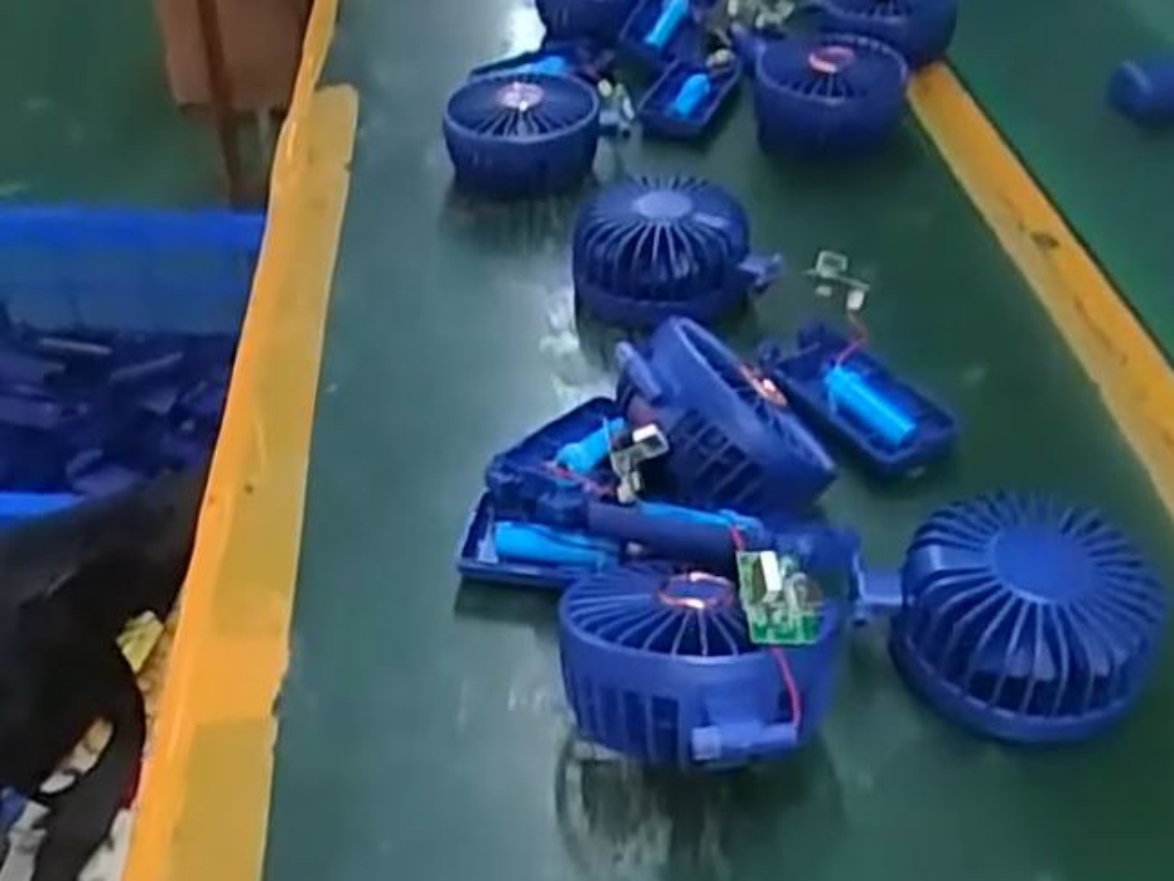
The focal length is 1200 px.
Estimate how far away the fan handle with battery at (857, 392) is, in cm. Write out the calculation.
Edge pixels: (771, 344), (926, 469)
Actual size: about 8.7 cm
Size in the image = sqrt((926 - 771)^2 + (469 - 344)^2) = 199 px
Depth = focal length * actual size / size in the image = 1200 * 8.7 / 199 = 52.5 cm
